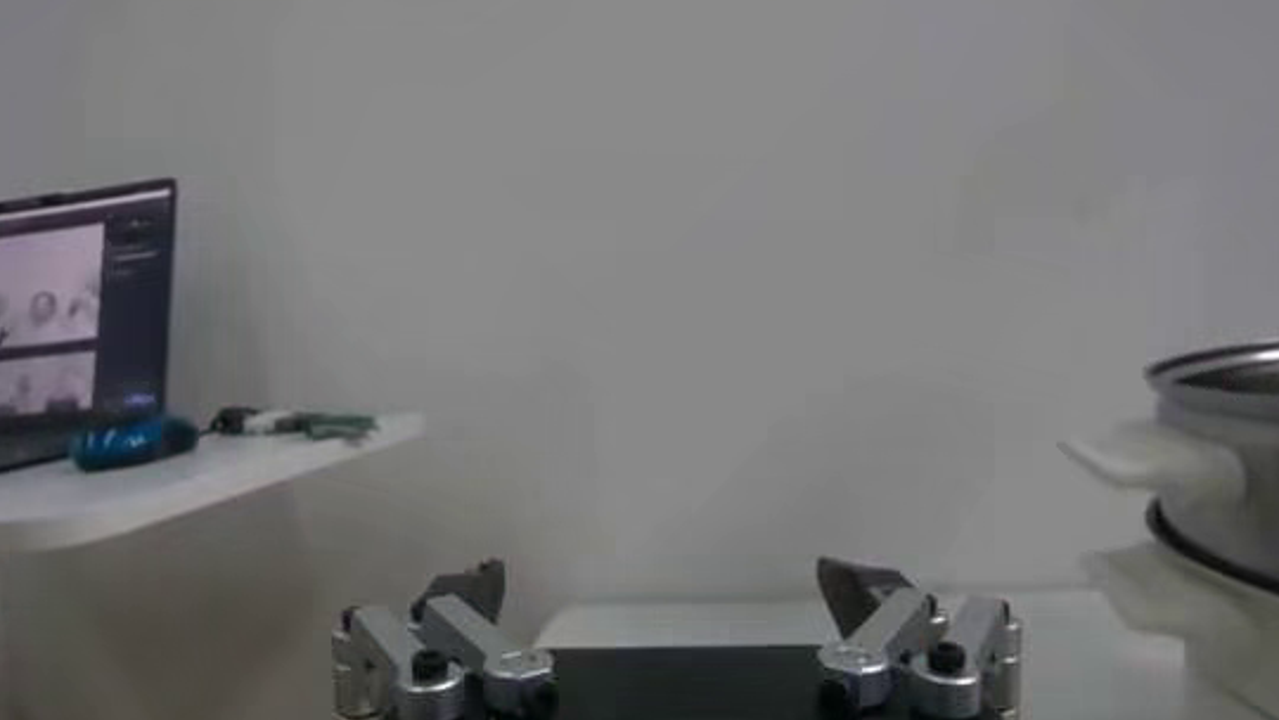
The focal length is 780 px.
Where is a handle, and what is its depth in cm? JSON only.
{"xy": [1145, 455], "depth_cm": 31.6}
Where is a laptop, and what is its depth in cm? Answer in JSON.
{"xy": [17, 287], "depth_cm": 78.6}
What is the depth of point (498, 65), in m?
0.766
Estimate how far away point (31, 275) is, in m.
0.785
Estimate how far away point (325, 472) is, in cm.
84.6
